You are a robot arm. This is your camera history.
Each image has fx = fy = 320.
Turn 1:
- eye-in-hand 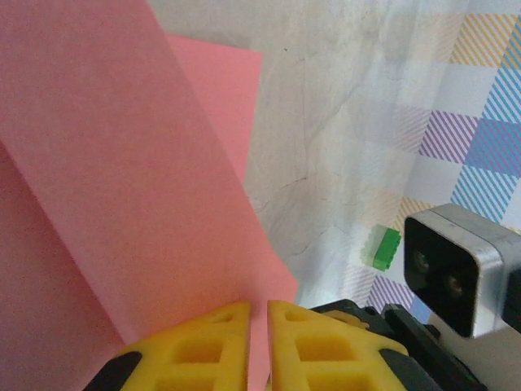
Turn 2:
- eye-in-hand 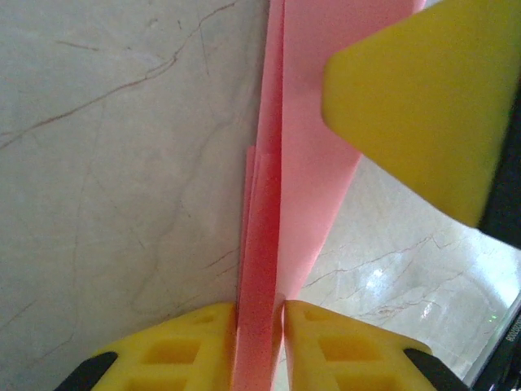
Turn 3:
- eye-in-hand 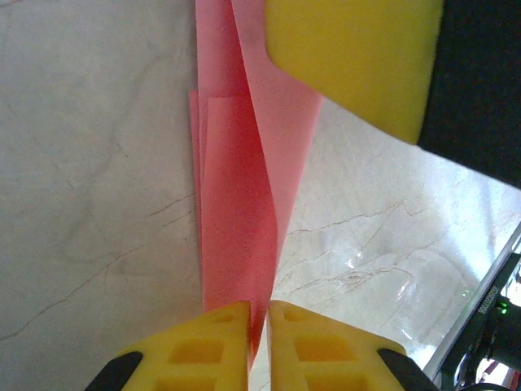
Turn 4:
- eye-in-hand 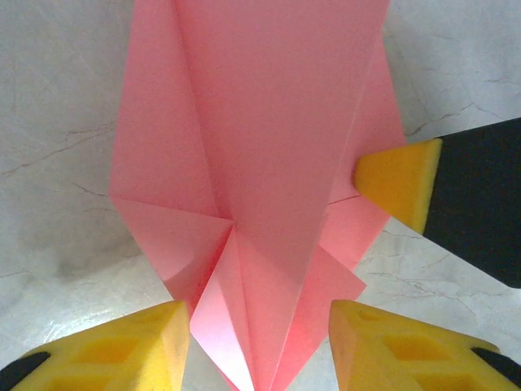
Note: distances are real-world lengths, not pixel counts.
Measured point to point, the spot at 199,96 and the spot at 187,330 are 0.077 meters apart.
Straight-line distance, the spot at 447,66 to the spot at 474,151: 0.095 meters.
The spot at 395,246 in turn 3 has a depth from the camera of 0.172 meters.
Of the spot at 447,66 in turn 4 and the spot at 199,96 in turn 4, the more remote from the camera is the spot at 447,66 in turn 4.
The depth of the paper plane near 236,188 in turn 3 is 0.089 meters.
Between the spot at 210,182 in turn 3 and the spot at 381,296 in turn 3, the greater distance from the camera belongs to the spot at 381,296 in turn 3.
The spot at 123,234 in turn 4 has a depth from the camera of 0.117 meters.
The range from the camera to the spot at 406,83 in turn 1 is 0.295 meters.
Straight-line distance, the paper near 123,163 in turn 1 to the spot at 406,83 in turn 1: 0.303 meters.
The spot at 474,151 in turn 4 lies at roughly 0.103 meters from the camera.
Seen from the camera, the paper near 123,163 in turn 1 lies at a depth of 0.061 meters.
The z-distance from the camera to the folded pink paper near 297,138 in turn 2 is 0.090 meters.
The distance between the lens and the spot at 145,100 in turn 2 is 0.067 meters.
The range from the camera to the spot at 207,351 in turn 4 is 0.125 meters.
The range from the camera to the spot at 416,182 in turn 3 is 0.172 meters.
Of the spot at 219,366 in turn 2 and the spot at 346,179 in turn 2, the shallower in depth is the spot at 219,366 in turn 2.
